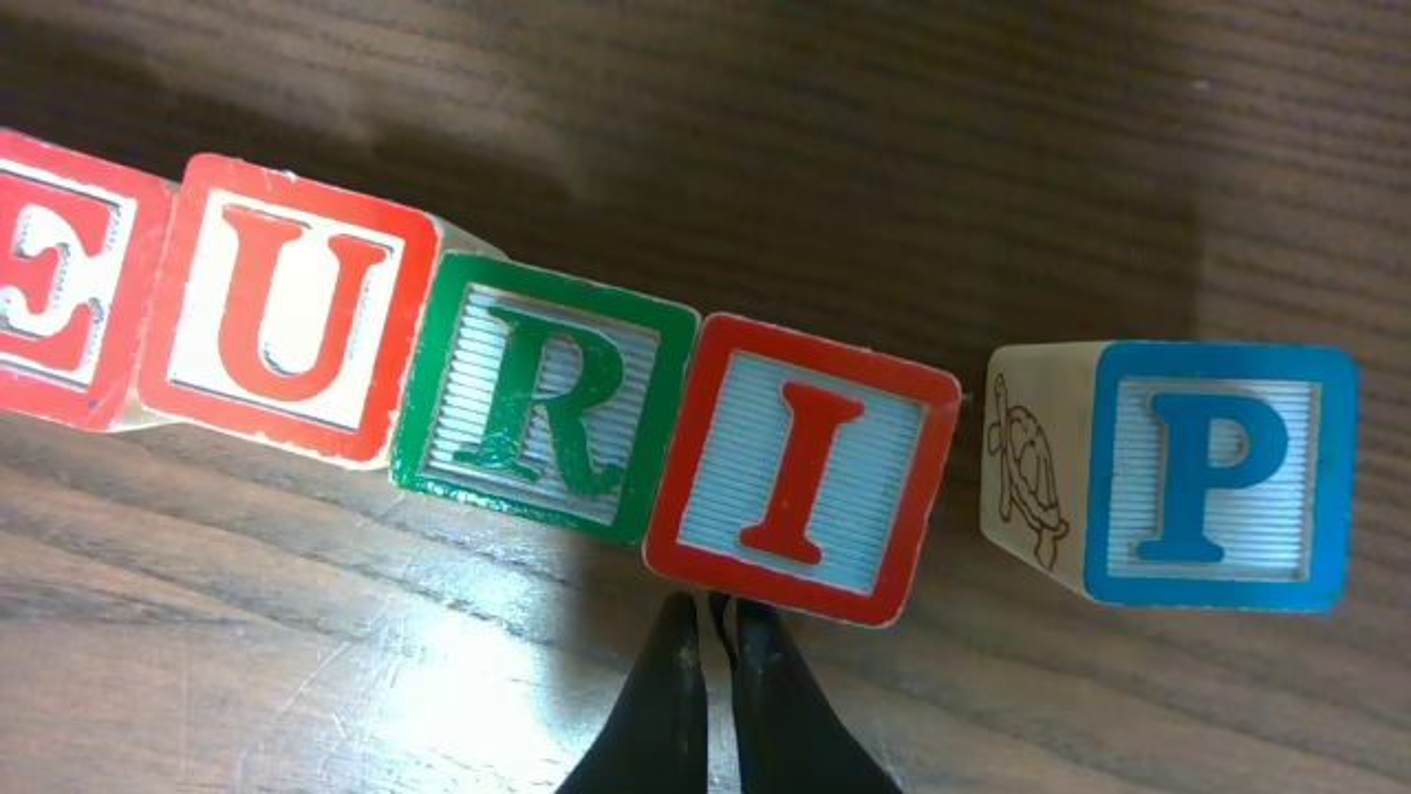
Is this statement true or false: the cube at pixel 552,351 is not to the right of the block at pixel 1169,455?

true

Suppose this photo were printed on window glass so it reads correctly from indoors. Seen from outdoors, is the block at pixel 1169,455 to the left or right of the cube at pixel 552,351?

left

